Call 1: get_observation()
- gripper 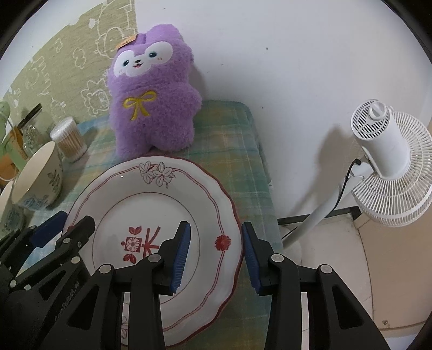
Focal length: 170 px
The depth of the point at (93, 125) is 0.288 m.
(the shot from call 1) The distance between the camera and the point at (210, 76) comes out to 0.264 m.
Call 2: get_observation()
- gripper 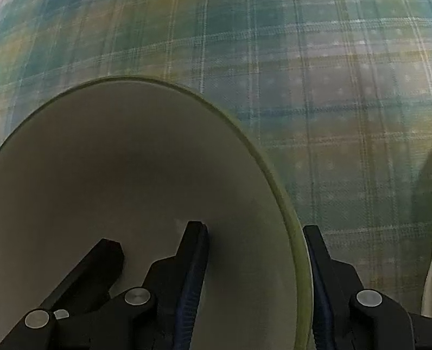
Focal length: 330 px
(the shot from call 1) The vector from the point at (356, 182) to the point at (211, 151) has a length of 0.329 m.
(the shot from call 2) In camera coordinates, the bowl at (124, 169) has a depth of 0.120 m.
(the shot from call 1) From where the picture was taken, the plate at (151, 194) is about 0.157 m away.
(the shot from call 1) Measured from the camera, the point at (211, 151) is 0.209 m away.
